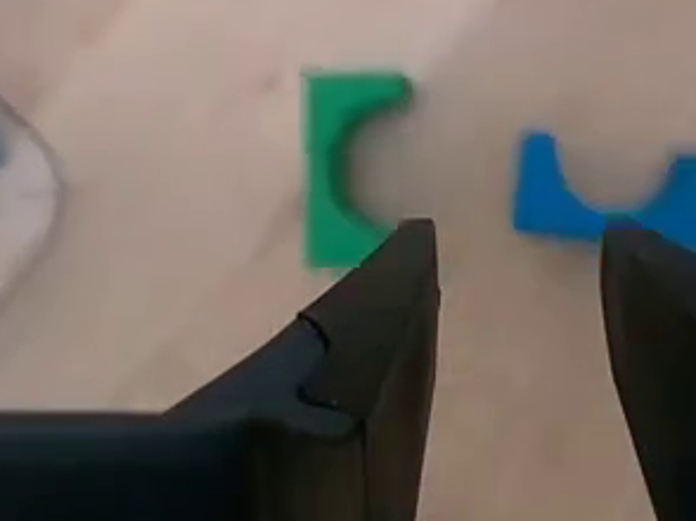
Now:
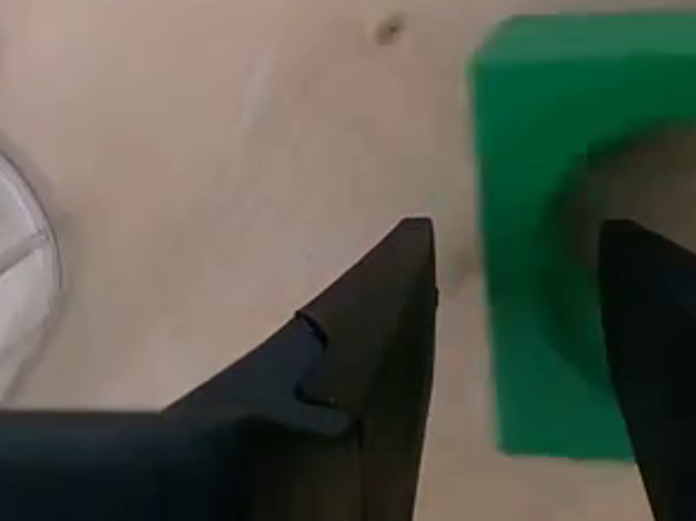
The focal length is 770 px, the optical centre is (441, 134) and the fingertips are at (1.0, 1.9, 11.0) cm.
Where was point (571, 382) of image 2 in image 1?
[340, 222]
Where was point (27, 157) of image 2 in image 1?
[55, 147]
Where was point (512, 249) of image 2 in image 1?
[318, 172]
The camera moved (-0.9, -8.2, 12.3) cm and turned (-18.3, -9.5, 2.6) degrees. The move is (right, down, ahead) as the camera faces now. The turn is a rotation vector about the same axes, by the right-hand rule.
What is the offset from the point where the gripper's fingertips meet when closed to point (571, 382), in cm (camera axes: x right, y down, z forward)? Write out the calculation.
Match in image 1: (340, 222)
Lens distortion: small
With the camera's turn undone = (340, 222) rotated by (18.3, 9.5, -2.6) degrees = (467, -25)
Disparity in y = -25 - 382 = -407 px
Pixels from centre = -25 - 134 = -159 px
Depth = (focal length * move down - pixels from centre * move ahead) / disparity = (770 * (-8.2) - (-159) * 12.3) / (-407) = (-6314 - (-1955.7)) / (-407) = -4358.3 / (-407) = 10.7 cm
Right of the camera = (x - centre x) * depth / focal length = (571 - 441) * 10.7 / 770 = 1.8 cm
Down from the camera = (y - centre y) * depth / focal length = (382 - 134) * 10.7 / 770 = 3.4 cm
Offset = (right, down, depth) - fingertips = (1.8, 3.4, 10.7) - (1.0, 1.9, 11.0) = (0.8, 1.5, -0.3) cm
Is that point where the fingertips would close? maybe
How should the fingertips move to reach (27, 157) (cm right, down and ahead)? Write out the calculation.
Match in image 1: (55, 147)
Lens distortion: small
With the camera's turn undone = (55, 147) rotated by (18.3, 9.5, -2.6) degrees = (188, -84)
Disparity in y = -84 - 157 = -241 px
Pixels from centre = -84 - 134 = -218 px
Depth = (focal length * move down - pixels from centre * move ahead) / disparity = (770 * (-8.2) - (-218) * 12.3) / (-241) = (-6314 - (-2681.4)) / (-241) = -3632.6 / (-241) = 15.1 cm
Right of the camera = (x - centre x) * depth / focal length = (27 - 441) * 15.1 / 770 = -8.1 cm
Down from the camera = (y - centre y) * depth / focal length = (157 - 134) * 15.1 / 770 = 0.5 cm
Offset = (right, down, depth) - fingertips = (-8.1, 0.5, 15.1) - (1.0, 1.9, 11.0) = (-9.1, -1.4, 4.1) cm
Is that point where the fingertips would close? no
